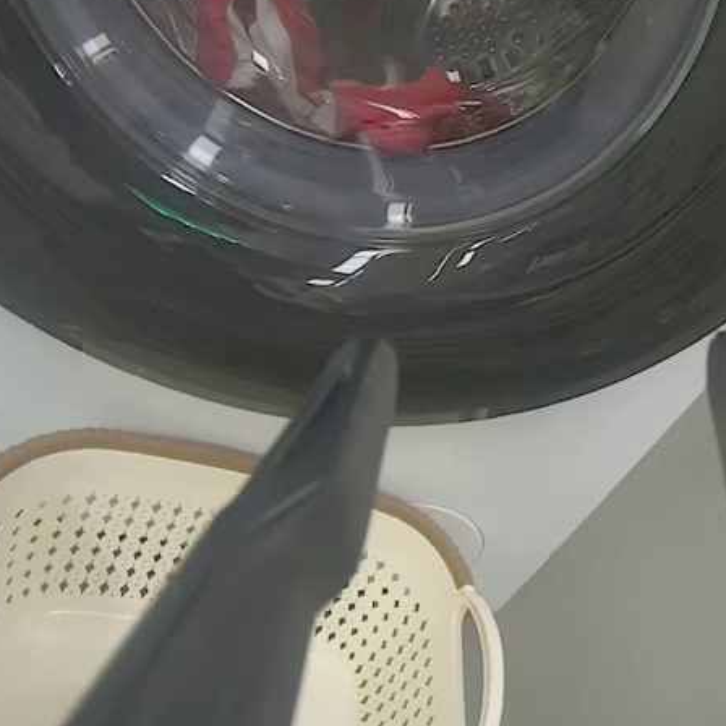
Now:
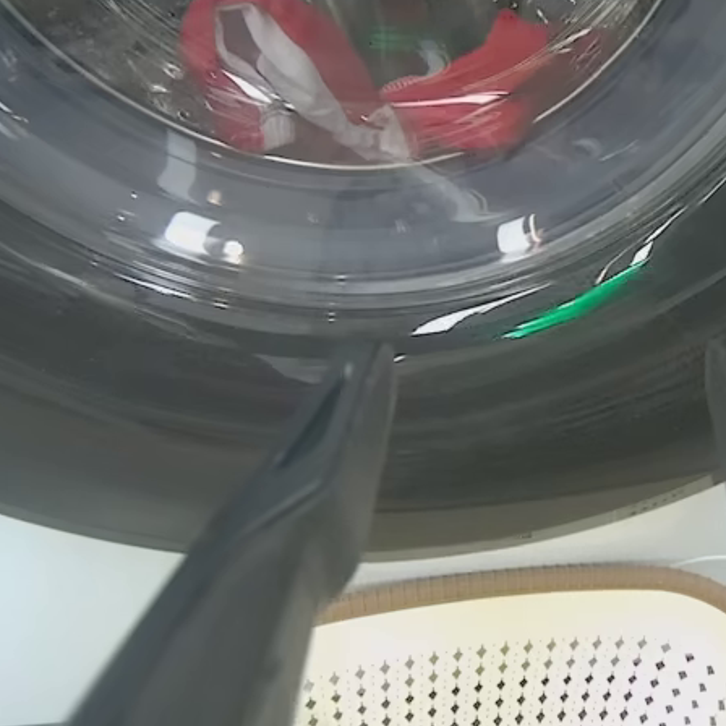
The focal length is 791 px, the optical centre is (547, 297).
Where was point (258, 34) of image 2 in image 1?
[260, 10]
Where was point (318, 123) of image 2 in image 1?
[274, 84]
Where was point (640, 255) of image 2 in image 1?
[466, 257]
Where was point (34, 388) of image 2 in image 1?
[15, 185]
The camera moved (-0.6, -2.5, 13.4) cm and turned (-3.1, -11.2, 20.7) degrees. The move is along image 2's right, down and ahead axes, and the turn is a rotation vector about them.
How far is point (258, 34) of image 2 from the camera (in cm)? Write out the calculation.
Match in image 1: (260, 10)
Lens distortion: small
With the camera's turn undone = (260, 10) rotated by (3.1, 11.2, -20.7) degrees = (334, 69)
Disparity in x = 334 - 258 = 76 px
Pixels from centre = 334 - 547 = -213 px
Depth = (focal length * move right - pixels from centre * move ahead) / disparity = (791 * (-0.6) - (-213) * 13.4) / 76 = (-474.6 - (-2854.2)) / 76 = 2379.6 / 76 = 31.3 cm
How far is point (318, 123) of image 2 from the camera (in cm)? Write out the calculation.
Match in image 1: (274, 84)
Lens distortion: small
With the camera's turn undone = (274, 84) rotated by (3.1, 11.2, -20.7) degrees = (371, 131)
Disparity in x = 371 - 318 = 53 px
Pixels from centre = 371 - 547 = -176 px
Depth = (focal length * move right - pixels from centre * move ahead) / disparity = (791 * (-0.6) - (-176) * 13.4) / 53 = (-474.6 - (-2358.4)) / 53 = 1883.8 / 53 = 35.5 cm
